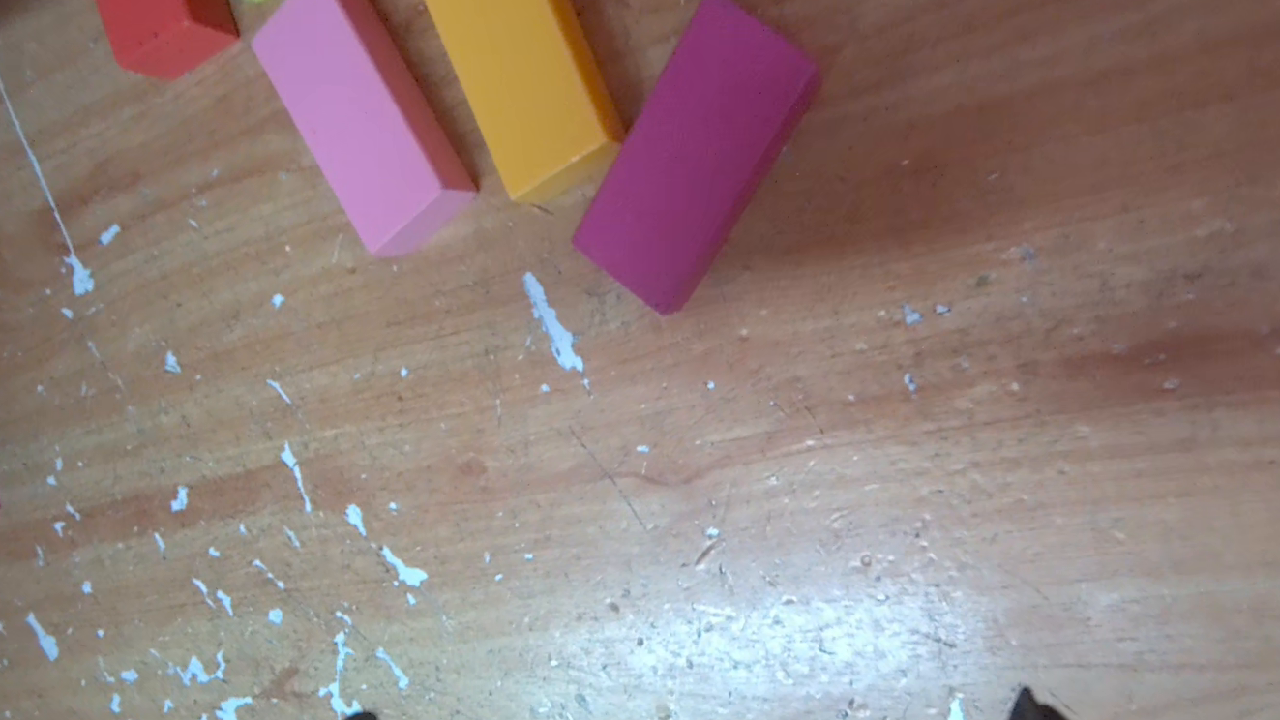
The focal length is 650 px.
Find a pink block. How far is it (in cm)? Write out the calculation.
Pixel: (328, 55)
Edge pixels: (307, 143), (415, 82)
Size in pixels = √((415 - 307)² + (143 - 82)²) = 124 px
Physical size ≈ 3.2 cm
Distance from the camera = focal length × physical size / size in pixels = 650 × 3.2 / 124 = 16.8 cm
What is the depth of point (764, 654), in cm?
17.5
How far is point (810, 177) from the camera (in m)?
0.154
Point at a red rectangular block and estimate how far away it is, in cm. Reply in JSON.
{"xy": [167, 15], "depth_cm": 17.6}
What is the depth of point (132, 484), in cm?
23.1
